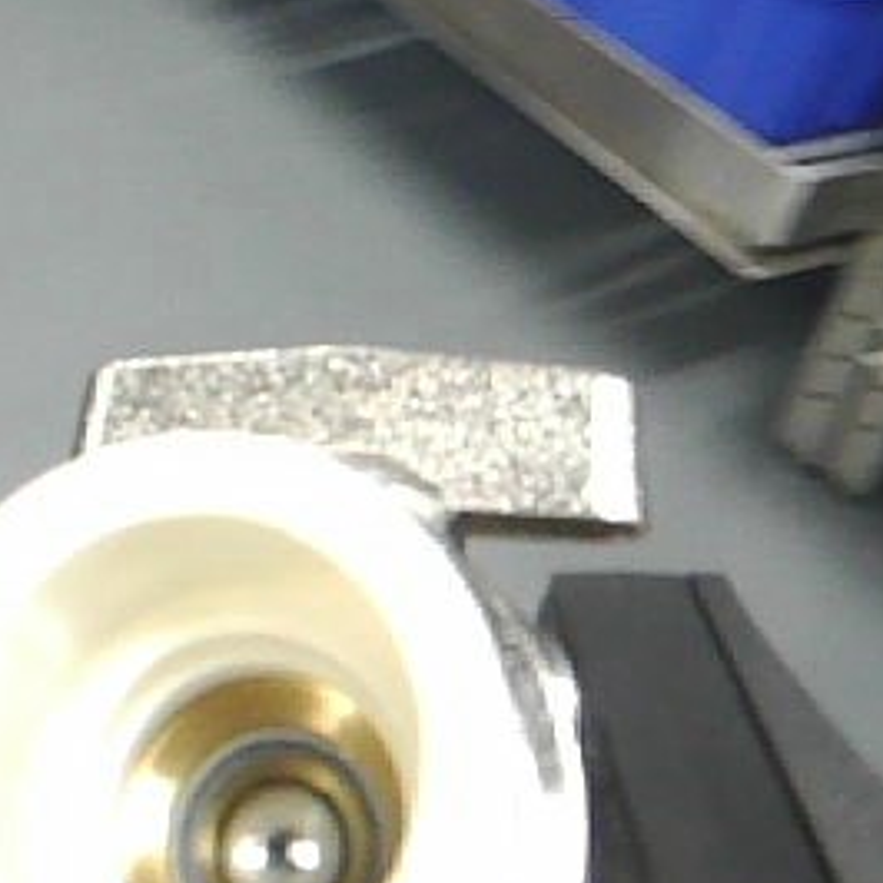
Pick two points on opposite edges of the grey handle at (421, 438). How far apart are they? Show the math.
Physical size ≈ 4.3 cm
Endpoints: (87, 406), (639, 459)
Size in pixels = √((639 - 87)² + (459 - 406)²) = 555 px
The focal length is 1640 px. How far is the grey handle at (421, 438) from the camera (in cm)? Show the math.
Distance from the camera = focal length · physical size / size in pixels = 1640 · 4.3 / 555 = 12.7 cm
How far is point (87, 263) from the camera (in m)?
1.72
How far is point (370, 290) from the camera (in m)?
1.75
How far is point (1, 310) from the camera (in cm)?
163.8
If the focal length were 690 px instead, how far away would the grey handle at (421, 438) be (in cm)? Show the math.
Distance from the camera = focal length · physical size / size in pixels = 690 · 4.3 / 555 = 5.3 cm
